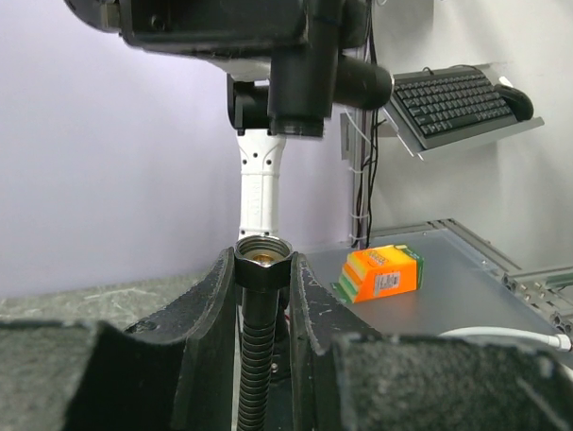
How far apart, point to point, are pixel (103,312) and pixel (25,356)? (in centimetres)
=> About 77.3 centimetres
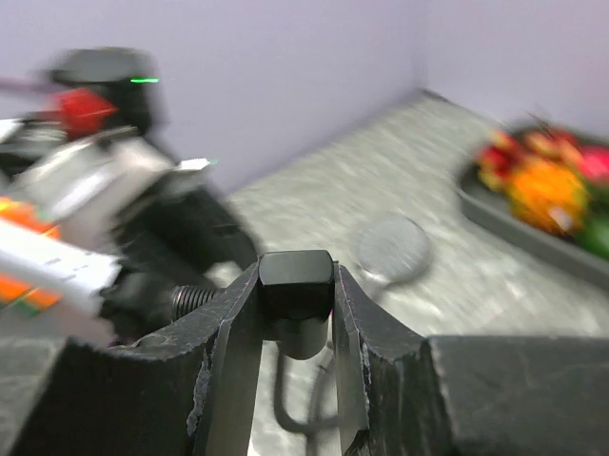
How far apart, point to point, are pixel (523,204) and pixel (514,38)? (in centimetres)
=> About 36.1 centimetres
